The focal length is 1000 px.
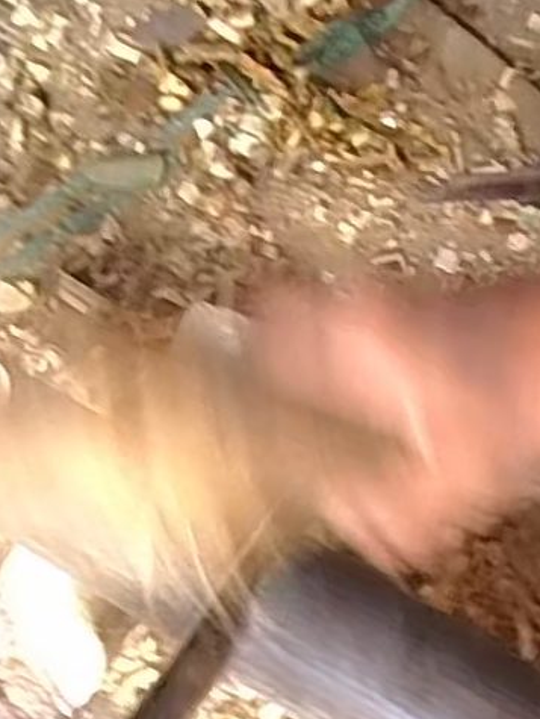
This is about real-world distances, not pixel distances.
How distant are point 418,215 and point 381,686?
332 mm

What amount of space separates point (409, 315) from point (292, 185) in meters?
0.358

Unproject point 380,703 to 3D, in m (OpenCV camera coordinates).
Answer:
(0.049, 0.148, 0.471)

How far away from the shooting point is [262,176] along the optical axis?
0.710 m

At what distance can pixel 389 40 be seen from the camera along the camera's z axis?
29.98 inches

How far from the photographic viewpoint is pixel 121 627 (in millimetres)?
567

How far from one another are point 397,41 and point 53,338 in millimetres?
351

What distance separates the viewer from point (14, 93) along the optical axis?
2.471 ft

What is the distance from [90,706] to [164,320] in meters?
0.229

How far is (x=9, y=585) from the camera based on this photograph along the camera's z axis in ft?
1.793

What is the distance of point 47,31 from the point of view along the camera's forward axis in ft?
2.577

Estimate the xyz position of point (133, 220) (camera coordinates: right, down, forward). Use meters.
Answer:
(-0.095, -0.098, 0.696)

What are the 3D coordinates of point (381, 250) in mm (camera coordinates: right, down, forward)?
(77, -76, 683)

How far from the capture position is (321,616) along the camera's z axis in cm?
47.3

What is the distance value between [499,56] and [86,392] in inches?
16.05

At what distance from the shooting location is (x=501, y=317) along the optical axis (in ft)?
1.197

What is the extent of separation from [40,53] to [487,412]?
1.834 feet

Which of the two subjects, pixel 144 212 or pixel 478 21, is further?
pixel 478 21

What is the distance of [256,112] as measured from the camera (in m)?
0.733
